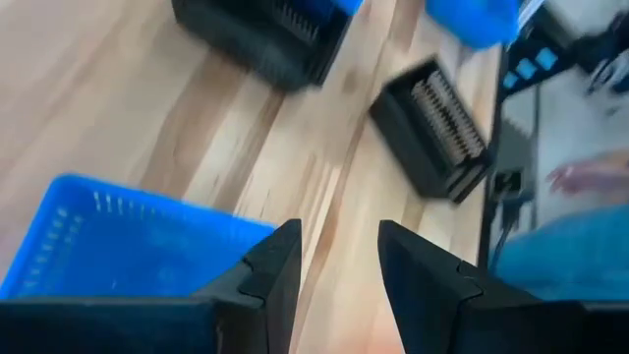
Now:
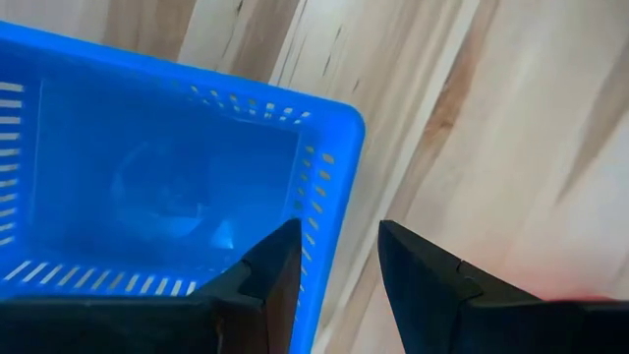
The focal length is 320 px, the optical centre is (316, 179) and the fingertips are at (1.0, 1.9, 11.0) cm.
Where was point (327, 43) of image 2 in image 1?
[262, 199]
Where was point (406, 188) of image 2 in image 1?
[307, 287]
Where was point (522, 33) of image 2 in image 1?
[358, 200]
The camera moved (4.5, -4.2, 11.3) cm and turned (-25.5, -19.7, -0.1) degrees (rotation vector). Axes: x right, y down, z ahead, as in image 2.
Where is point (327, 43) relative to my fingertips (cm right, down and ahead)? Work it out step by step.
In image 1: (262, 199)
Lens distortion: small
With the camera's turn undone = (262, 199) rotated by (25.5, 19.7, 0.1) degrees = (375, 49)
Shift in x = 375 - 327 = 48 px
Pixels from centre = 375 - 316 = 59 px
Depth = (focal length × move right - pixels from centre × move ahead) / shift = (320 × 4.5 - 59 × 11.3) / 48 = (1440 - 666.7) / 48 = 773.3 / 48 = 16.1 cm
Right of the camera = (x - centre x) × depth / focal length = (327 - 316) × 16.1 / 320 = 0.6 cm
Down from the camera = (y - centre y) × depth / focal length = (43 - 179) × 16.1 / 320 = -6.8 cm
Offset = (right, down, depth) - fingertips = (0.6, -6.8, 16.1) - (1.0, 1.9, 11.0) = (-0.4, -8.7, 5.1) cm
Between the fingers? no
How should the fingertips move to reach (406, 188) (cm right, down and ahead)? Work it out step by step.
In image 1: (307, 287)
Lens distortion: small
With the camera's turn undone = (307, 287) rotated by (25.5, 19.7, 0.1) degrees = (420, 141)
Shift in y = 141 - 188 = -47 px
Pixels from centre = 141 - 179 = -38 px
Depth = (focal length × move down - pixels from centre × move ahead) / shift = (320 × (-4.2) - (-38) × 11.3) / (-47) = (-1344 - (-429.4)) / (-47) = -914.6 / (-47) = 19.5 cm
Right of the camera = (x - centre x) × depth / focal length = (406 - 316) × 19.5 / 320 = 5.5 cm
Down from the camera = (y - centre y) × depth / focal length = (188 - 179) × 19.5 / 320 = 0.5 cm
Offset = (right, down, depth) - fingertips = (5.5, 0.5, 19.5) - (1.0, 1.9, 11.0) = (4.5, -1.4, 8.5) cm
Between the fingers? no
